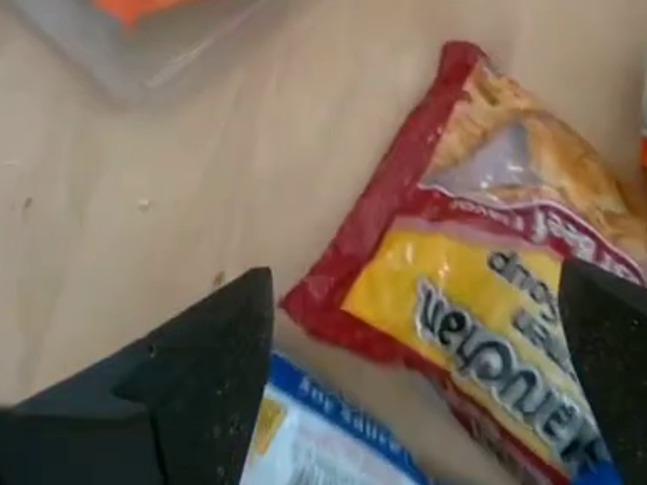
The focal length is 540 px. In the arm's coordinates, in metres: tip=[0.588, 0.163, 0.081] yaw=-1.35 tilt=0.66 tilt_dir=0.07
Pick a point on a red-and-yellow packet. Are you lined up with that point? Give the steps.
Red-and-yellow packet: at (497, 280)
Where the gripper would land if lowered vertically: (377, 319)
Offset right in the picture ≈ 0.034 m
Offset up in the picture ≈ 0.012 m
Picture right, in the arm's axes = (cos(yaw), sin(yaw)) = (cos(-1.35), sin(-1.35)) = (0.219, -0.976)
Picture up, in the arm's axes = (-sin(yaw), cos(yaw)) = (0.976, 0.219)
Move = offset right · picture right + offset up · picture up = 0.034 · (0.219, -0.976) + 0.012 · (0.976, 0.219) = (0.019, -0.031) m
New position = tip + move = (0.588, 0.163) + (0.019, -0.031) = (0.607, 0.132) m
Length of the move = √(0.019² + (-0.031)²) = 0.036 m
Lined up (within 0.02 m)? 0.036 ≥ 0.02, so no
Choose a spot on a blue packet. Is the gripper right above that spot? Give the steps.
Blue packet: at (331, 455)
Where the gripper would land if lowered vertically: (377, 319)
Offset right in the picture ≈ -0.012 m
Offset up in the picture ≈ -0.036 m
Picture right, in the arm's axes = (cos(yaw), sin(yaw)) = (cos(-1.35), sin(-1.35)) = (0.219, -0.976)
Picture up, in the arm's axes = (-sin(yaw), cos(yaw)) = (0.976, 0.219)
Move = offset right · picture right + offset up · picture up = -0.012 · (0.219, -0.976) + (-0.036) · (0.976, 0.219) = (-0.038, 0.004) m
New position = tip + move = (0.588, 0.163) + (-0.038, 0.004) = (0.550, 0.167) m
Length of the move = √((-0.038)² + 0.004²) = 0.038 m
Lined up (within 0.02 m)? 0.038 ≥ 0.02, so no
